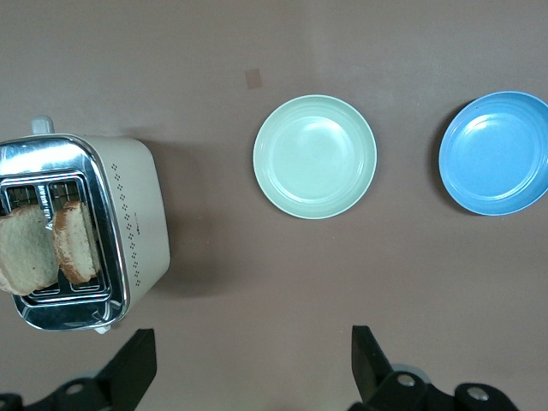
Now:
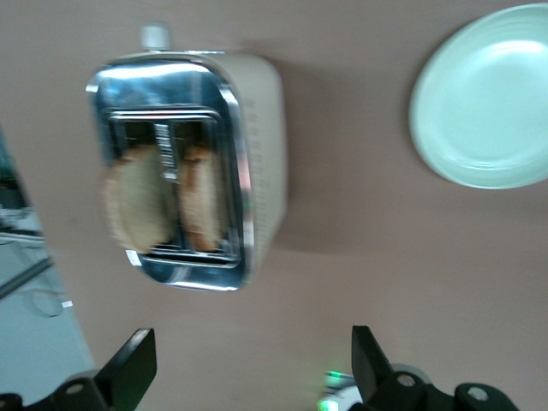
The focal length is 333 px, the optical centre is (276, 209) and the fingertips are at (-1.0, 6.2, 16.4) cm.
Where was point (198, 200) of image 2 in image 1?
[66, 236]
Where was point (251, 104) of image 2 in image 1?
[112, 166]
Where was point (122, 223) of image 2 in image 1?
[1, 266]
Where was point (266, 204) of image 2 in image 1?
[136, 244]
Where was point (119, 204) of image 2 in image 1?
out of view
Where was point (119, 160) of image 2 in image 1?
[2, 216]
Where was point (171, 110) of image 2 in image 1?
[48, 175]
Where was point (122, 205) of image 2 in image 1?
[1, 251]
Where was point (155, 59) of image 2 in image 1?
[35, 139]
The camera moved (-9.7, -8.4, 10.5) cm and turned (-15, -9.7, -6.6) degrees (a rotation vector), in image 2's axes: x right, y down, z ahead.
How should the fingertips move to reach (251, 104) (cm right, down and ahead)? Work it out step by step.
Same point in image 1: (112, 166)
Lens distortion: small
Without the rotation = (112, 166) rotated by (15, 9.7, 6.6) degrees = (179, 62)
Disparity in x = 179 - 251 = -72 px
Pixels from centre = 179 - 276 = -97 px
Depth = (focal length · move right - pixels from centre · move ahead) / disparity = (333 · (-9.7) - (-97) · 10.5) / (-72) = (-3230.1 - (-1018.5)) / (-72) = -2211.6 / (-72) = 30.7 cm
Right of the camera = (x - centre x) · depth / focal length = (251 - 276) · 30.7 / 333 = -2.3 cm
Down from the camera = (y - centre y) · depth / focal length = (104 - 209) · 30.7 / 333 = -9.7 cm
Offset = (right, down, depth) - fingertips = (-2.3, -9.7, 30.7) - (-1.0, 6.2, 16.4) = (-1.3, -15.9, 14.3) cm
Between the fingers? no
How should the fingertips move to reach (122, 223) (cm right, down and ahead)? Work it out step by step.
Same point in image 1: (1, 266)
Lens distortion: small
Without the rotation = (1, 266) rotated by (15, 9.7, 6.6) degrees = (85, 151)
Disparity in y = 151 - 223 = -72 px
Pixels from centre = 151 - 209 = -58 px
Depth = (focal length · move down - pixels from centre · move ahead) / disparity = (333 · (-8.4) - (-58) · 10.5) / (-72) = (-2797.2 - (-609)) / (-72) = -2188.2 / (-72) = 30.4 cm
Right of the camera = (x - centre x) · depth / focal length = (122 - 276) · 30.4 / 333 = -14.1 cm
Down from the camera = (y - centre y) · depth / focal length = (223 - 209) · 30.4 / 333 = 1.3 cm
Offset = (right, down, depth) - fingertips = (-14.1, 1.3, 30.4) - (-1.0, 6.2, 16.4) = (-13.1, -4.9, 14.0) cm
Between the fingers? no
